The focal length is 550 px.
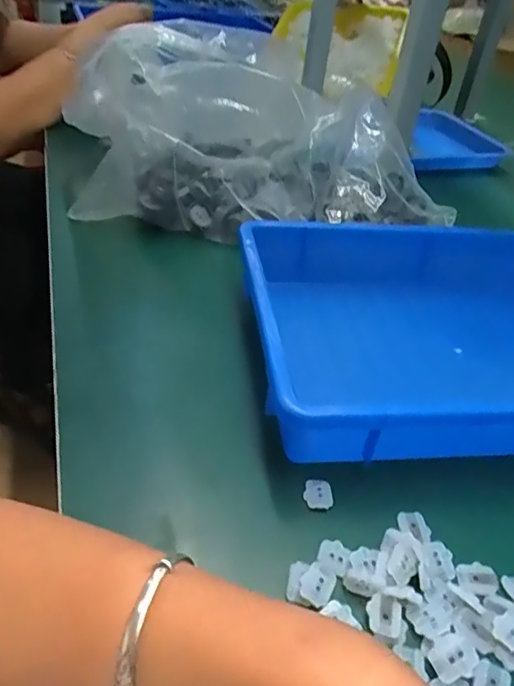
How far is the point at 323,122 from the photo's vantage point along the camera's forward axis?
0.587 metres

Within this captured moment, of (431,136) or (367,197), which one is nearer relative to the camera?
(367,197)

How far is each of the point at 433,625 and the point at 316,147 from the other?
0.462 meters

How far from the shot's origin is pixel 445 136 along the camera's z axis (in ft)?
3.391

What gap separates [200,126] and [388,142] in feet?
0.754

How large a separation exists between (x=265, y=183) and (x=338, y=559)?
438mm

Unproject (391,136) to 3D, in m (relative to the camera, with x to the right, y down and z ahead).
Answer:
(0.160, -0.246, 0.655)

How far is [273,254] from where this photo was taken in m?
0.514

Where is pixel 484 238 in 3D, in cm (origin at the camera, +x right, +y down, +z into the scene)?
(23.7, -10.9, 57.4)

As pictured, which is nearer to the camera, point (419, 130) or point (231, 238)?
point (231, 238)

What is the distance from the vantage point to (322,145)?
0.589 metres

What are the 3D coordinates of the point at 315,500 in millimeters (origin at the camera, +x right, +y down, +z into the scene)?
(36, 98, 342)

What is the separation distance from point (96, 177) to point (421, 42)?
429mm

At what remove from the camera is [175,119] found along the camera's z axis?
652mm

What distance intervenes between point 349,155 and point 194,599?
53.7 centimetres

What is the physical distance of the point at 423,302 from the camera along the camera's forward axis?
0.597 metres

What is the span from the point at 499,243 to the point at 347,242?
17.0 centimetres

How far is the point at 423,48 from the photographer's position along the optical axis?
679 millimetres

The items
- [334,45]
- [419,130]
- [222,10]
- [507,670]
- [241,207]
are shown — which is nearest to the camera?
[507,670]

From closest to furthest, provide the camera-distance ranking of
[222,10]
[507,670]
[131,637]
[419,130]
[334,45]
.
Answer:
[131,637] < [507,670] < [419,130] < [334,45] < [222,10]

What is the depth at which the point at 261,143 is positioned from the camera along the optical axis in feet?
2.661

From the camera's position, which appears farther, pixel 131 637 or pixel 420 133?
pixel 420 133

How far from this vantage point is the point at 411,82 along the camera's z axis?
2.274 ft
